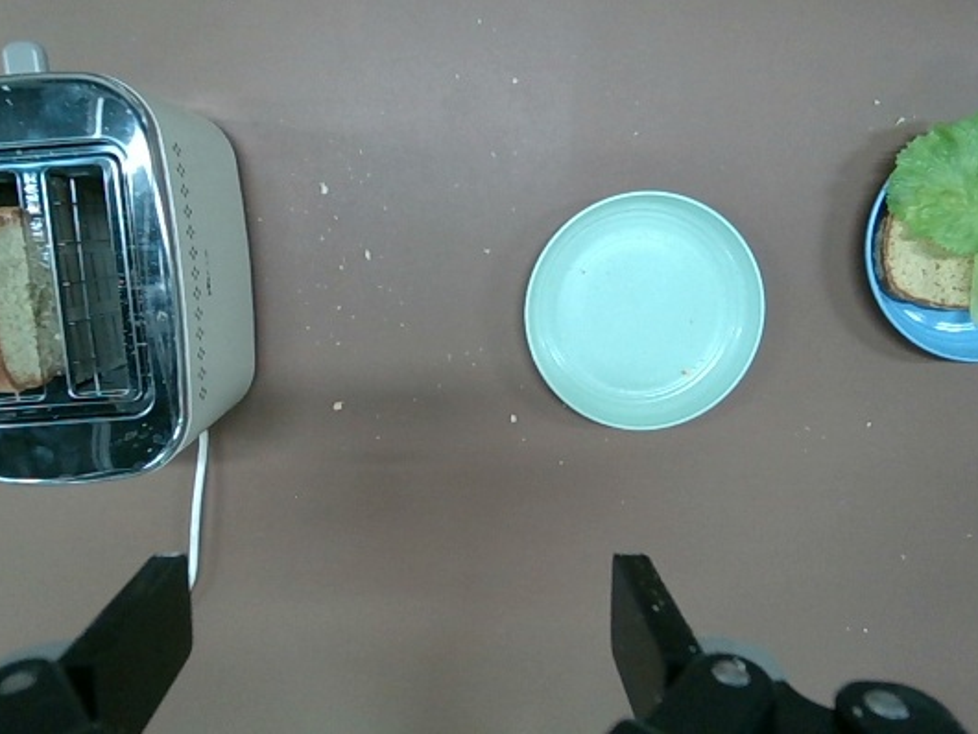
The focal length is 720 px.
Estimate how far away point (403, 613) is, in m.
0.637
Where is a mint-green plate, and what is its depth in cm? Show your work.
Pixel: (646, 305)
Edge pixels: (524, 310), (764, 310)
Size in the image = 764 - 524 = 240 px
Actual size ≈ 19.9 cm
Depth = focal length × actual size / size in the image = 720 × 19.9 / 240 = 59.7 cm
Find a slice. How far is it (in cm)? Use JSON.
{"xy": [2, 281], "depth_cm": 39.1}
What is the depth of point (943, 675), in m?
0.645
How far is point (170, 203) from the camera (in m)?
0.426
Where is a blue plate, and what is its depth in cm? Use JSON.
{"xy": [945, 332], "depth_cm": 59.8}
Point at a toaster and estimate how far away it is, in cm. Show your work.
Pixel: (124, 179)
Edge pixels: (63, 75), (106, 478)
Size in the image = √((106 - 63)² + (478 - 75)²) = 405 px
Actual size ≈ 24.1 cm
Depth = focal length × actual size / size in the image = 720 × 24.1 / 405 = 42.8 cm
